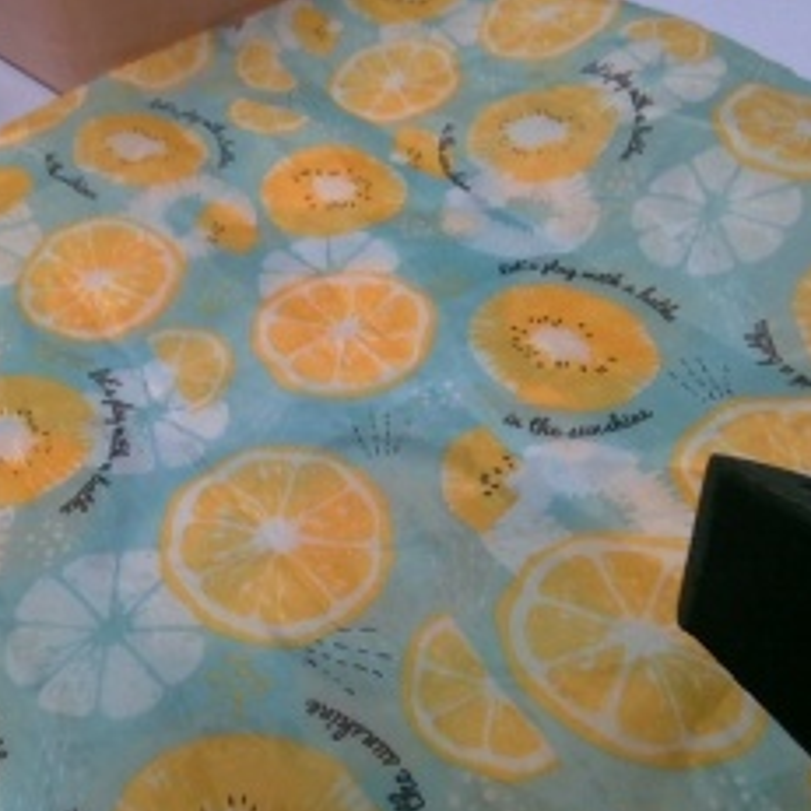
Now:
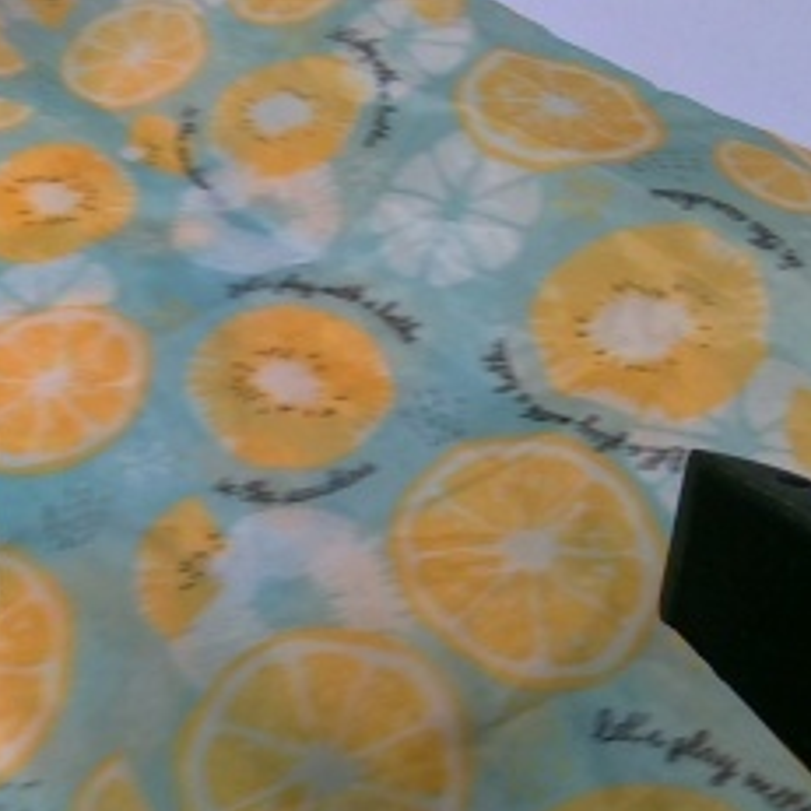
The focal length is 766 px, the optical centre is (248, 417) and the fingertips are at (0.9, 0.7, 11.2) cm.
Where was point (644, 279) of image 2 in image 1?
out of view
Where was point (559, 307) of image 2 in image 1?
out of view
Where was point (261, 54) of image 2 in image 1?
[515, 83]
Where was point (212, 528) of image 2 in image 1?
[505, 451]
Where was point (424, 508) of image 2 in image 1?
[702, 448]
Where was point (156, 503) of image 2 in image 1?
[451, 428]
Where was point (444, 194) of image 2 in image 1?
[702, 199]
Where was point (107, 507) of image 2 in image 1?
[407, 428]
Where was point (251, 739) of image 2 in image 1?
[566, 610]
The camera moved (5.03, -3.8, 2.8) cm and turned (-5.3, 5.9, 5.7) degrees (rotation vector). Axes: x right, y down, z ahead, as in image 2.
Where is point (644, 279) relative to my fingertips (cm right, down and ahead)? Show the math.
Match in image 1: out of view, so can't triangulate
Estimated depth ≈ 17.2 cm
Right of the camera = (x - centre x) × depth / focal length = (644 - 248) × 17.2 / 766 = 8.9 cm
Down from the camera = (y - centre y) × depth / focal length = (279 - 417) × 17.2 / 766 = -3.1 cm
From the fingertips = (right, down, depth) - fingertips = (8.9, -3.1, 17.2) - (0.9, 0.7, 11.2) = (8.0, -3.8, 6.0) cm
Between the fingers? no
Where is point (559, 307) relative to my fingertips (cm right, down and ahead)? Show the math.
Match in image 1: out of view, so can't triangulate
Estimated depth ≈ 17.6 cm
Right of the camera = (x - centre x) × depth / focal length = (559 - 248) × 17.6 / 766 = 7.1 cm
Down from the camera = (y - centre y) × depth / focal length = (307 - 417) × 17.6 / 766 = -2.5 cm
From the fingertips = (right, down, depth) - fingertips = (7.1, -2.5, 17.6) - (0.9, 0.7, 11.2) = (6.2, -3.2, 6.4) cm
Between the fingers? no
